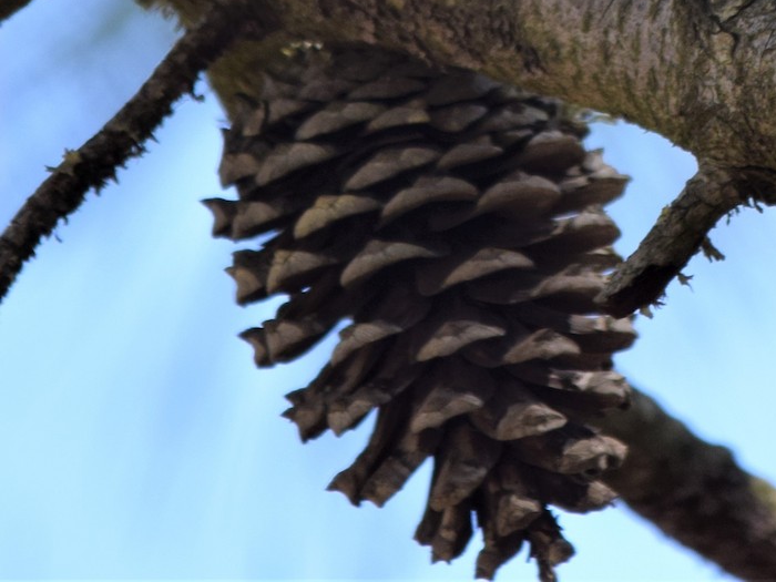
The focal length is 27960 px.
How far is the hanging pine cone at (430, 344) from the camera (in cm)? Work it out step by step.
Edge pixels: (436, 66), (436, 562)
Physical size ≈ 9.6 cm
Apparent size = 562 - 66 = 496 px
Depth = focal length × physical size / apparent size = 27960 × 9.6 / 496 = 541.2 cm
